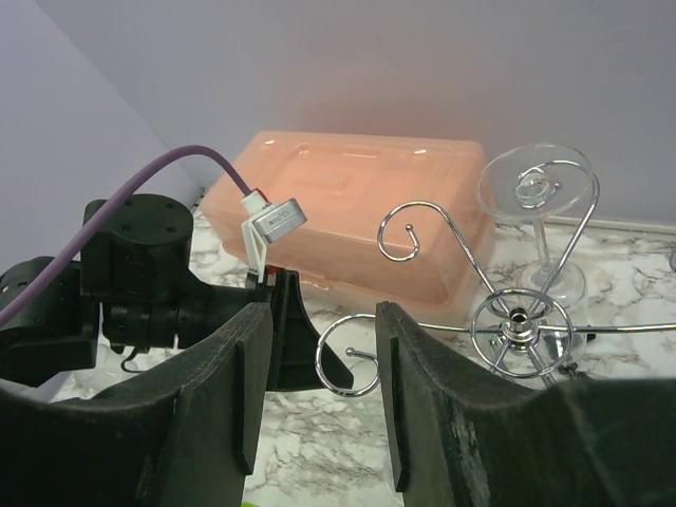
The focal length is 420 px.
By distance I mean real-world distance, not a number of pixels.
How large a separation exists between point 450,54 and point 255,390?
519 millimetres

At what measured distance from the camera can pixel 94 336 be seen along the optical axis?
291mm

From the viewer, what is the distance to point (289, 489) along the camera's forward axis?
0.555 metres

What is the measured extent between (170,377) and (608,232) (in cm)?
68.7

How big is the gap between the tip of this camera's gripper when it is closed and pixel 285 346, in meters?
0.207

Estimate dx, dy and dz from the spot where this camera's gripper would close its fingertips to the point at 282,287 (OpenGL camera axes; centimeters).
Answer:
(-4.2, -0.7, -19.1)

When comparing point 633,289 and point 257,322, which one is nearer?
point 257,322

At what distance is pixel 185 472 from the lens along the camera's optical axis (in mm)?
68

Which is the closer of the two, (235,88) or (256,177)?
(256,177)

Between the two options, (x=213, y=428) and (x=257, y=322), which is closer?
(x=213, y=428)

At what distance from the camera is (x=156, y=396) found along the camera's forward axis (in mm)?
67

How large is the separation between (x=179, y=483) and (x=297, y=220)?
280 mm

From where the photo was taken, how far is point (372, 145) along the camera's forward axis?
22.97 inches

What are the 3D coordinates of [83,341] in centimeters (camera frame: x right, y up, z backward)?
(-17.6, -5.9, -28.2)

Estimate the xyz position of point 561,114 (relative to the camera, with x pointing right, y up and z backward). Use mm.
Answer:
(280, 179, -522)

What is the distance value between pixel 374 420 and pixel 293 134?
1.490ft

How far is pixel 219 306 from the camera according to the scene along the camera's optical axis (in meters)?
0.323

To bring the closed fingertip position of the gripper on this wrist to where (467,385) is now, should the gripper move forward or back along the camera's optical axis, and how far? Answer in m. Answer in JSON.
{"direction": "back", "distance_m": 0.075}

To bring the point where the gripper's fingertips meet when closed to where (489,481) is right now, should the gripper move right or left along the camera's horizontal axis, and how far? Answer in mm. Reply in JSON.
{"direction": "right", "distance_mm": 24}

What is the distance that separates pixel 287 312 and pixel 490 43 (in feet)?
1.298

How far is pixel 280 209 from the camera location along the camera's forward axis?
33.3 centimetres

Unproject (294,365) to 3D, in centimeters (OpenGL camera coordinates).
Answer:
(-3.9, -9.3, -34.9)

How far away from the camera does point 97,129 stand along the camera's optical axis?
88.3 centimetres

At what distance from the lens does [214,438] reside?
0.082 m

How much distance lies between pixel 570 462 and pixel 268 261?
64.3cm

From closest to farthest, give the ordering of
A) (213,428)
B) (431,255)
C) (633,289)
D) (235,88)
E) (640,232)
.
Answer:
1. (213,428)
2. (431,255)
3. (633,289)
4. (640,232)
5. (235,88)

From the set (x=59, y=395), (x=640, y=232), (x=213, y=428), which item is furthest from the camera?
(x=59, y=395)
